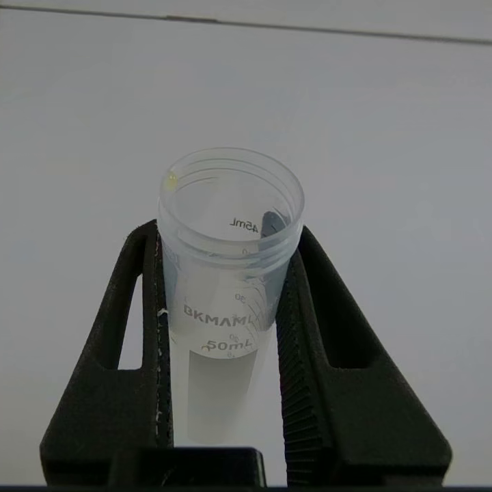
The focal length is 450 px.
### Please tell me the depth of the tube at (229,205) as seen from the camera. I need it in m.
0.161

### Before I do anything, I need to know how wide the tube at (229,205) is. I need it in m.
0.040

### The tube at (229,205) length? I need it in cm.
7.5

